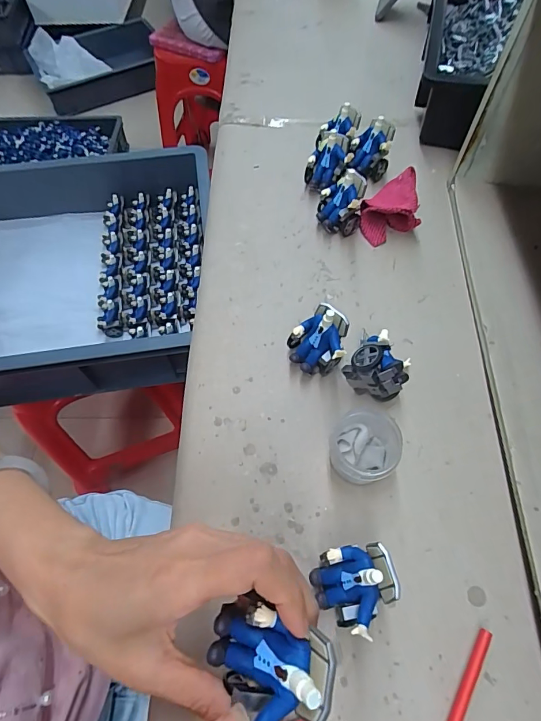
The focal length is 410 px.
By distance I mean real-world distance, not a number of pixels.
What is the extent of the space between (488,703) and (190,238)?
71.8 cm

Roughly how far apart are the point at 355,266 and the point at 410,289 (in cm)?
6.4

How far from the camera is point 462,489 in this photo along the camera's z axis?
337 millimetres

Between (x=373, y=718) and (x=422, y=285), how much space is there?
37.1cm

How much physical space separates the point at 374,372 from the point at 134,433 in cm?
97.6

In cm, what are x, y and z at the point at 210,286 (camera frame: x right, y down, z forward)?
(-6.4, -7.9, 44.1)

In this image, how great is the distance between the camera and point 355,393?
377 millimetres

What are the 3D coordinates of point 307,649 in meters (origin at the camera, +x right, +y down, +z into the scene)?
(0.016, 0.129, 0.184)

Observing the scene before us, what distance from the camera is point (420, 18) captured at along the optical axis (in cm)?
75.8

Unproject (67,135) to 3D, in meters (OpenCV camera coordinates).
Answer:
(-0.847, -0.941, 1.721)

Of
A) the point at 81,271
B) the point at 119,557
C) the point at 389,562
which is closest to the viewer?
the point at 119,557

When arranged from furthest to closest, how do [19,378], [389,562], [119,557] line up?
[19,378]
[389,562]
[119,557]

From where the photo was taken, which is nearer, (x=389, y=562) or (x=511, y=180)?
(x=389, y=562)

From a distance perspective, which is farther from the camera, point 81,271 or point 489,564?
point 81,271

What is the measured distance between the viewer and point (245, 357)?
400mm

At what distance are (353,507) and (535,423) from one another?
6.73 inches

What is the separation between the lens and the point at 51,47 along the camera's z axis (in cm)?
214.5

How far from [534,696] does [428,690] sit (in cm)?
7.0

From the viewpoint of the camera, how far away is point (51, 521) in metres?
0.245

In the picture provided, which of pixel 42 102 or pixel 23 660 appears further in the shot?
pixel 42 102

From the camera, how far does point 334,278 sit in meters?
0.447

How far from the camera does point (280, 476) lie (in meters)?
0.342

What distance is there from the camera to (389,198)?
1.547ft
